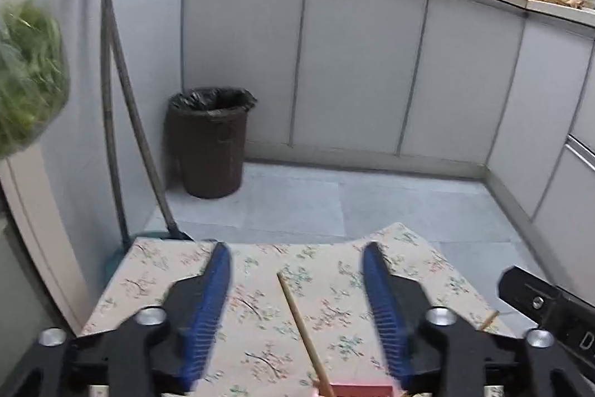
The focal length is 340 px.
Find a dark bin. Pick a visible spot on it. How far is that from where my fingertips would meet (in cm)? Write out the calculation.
Where the fingertips would meet: pixel (297, 256), depth ≈ 13.1 cm
Dark bin: pixel (210, 143), depth ≈ 96.8 cm
Forward = object depth - fingertip depth = 96.8 - 13.1 = 83.7 cm
Right of the fingertips ≈ -25.3 cm
Down from the fingertips ≈ -10.2 cm
Distance = √(forward² + right² + down²) = √(83.7² + (-25.3)² + (-10.2)²) = 88.0 cm
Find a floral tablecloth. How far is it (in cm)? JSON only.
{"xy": [254, 338], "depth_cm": 37.8}
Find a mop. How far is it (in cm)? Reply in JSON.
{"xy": [127, 81], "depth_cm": 55.2}
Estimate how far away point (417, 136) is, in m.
1.220
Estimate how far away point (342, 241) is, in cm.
96.6
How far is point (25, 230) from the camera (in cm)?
28.2
